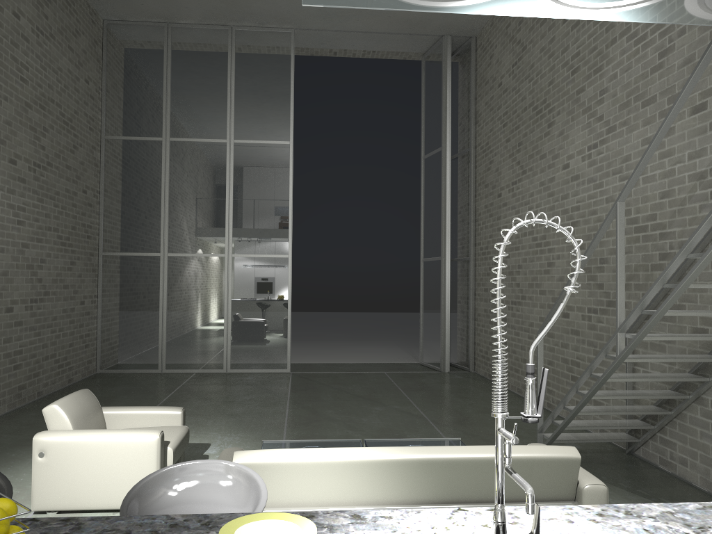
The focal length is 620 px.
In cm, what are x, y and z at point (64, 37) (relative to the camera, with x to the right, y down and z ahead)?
(-417, -327, 881)

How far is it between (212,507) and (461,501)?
5.27ft

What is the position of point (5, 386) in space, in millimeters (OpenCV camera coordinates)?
(-4077, 1397, 7181)

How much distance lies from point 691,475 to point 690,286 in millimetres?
2149

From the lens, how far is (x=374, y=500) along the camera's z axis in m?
3.17

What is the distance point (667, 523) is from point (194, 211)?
32.3 feet

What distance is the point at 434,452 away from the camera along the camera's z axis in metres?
3.16

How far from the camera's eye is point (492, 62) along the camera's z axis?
1012 cm

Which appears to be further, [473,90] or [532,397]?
[473,90]

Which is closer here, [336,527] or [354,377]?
[336,527]

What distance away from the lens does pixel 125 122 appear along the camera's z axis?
10.5m

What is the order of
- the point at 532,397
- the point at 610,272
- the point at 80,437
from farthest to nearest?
the point at 610,272 → the point at 80,437 → the point at 532,397

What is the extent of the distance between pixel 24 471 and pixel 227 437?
71.7 inches

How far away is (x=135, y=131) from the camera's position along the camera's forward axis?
1051 centimetres

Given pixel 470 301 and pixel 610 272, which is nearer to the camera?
pixel 610 272

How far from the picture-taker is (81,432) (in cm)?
414

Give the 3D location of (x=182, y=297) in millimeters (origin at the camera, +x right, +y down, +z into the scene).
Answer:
(-2957, 516, 10510)

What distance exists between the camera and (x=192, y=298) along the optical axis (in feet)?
34.5

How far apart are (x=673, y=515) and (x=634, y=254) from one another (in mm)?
4596

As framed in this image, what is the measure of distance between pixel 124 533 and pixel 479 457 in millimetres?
2111

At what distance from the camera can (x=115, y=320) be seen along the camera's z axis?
10400 mm

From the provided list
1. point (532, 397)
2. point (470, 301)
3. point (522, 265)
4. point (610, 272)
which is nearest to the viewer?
point (532, 397)

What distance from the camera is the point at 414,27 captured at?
35.1 ft
